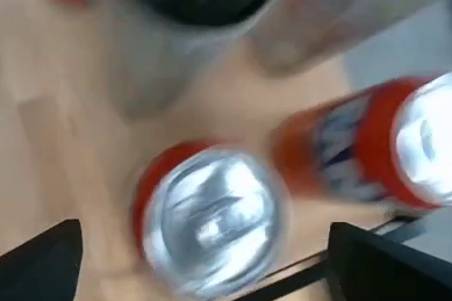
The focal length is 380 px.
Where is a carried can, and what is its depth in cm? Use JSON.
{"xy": [402, 145], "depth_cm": 15.9}
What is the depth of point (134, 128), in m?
0.256
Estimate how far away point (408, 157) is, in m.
0.159
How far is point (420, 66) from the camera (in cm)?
149.3
